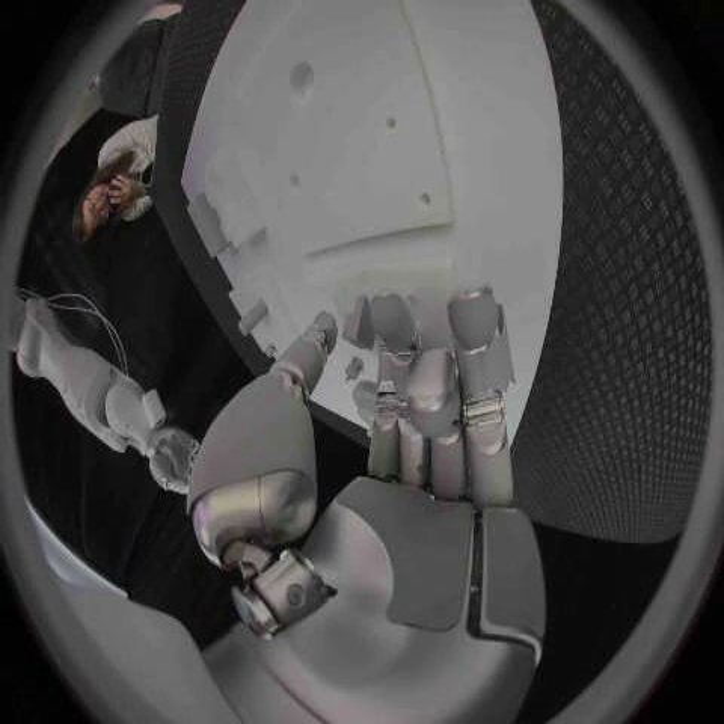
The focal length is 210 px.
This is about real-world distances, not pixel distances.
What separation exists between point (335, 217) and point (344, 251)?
0.022 meters

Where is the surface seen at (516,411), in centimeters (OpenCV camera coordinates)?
(11.5, 2.8, 13.2)

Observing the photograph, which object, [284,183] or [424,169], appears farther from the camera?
[284,183]

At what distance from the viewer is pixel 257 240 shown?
17.0cm

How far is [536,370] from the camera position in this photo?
4.14 inches

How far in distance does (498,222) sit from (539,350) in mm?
65

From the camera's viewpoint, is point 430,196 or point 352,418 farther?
point 352,418

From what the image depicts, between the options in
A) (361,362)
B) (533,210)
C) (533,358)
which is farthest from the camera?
(361,362)

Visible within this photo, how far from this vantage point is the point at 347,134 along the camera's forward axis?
0.076 meters

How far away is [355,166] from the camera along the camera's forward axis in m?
0.085

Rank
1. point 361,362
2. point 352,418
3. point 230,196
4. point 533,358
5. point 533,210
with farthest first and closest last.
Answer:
1. point 352,418
2. point 361,362
3. point 230,196
4. point 533,358
5. point 533,210

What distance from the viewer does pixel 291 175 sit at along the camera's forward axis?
106mm

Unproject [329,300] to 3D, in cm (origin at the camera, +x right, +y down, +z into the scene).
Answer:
(-2.8, -4.1, 16.3)

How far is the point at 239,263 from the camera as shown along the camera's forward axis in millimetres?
214

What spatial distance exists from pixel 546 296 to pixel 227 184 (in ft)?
0.742

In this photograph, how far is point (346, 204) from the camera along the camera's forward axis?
10.1cm

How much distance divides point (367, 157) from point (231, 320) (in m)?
0.408

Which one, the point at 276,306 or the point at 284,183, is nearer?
the point at 284,183

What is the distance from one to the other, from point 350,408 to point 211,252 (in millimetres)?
235

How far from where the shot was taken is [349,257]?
13.0 centimetres

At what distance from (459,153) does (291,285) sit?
16.1cm

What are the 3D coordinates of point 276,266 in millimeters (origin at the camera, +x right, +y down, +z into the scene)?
(-83, -74, 178)

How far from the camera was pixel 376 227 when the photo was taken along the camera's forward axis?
0.100 meters
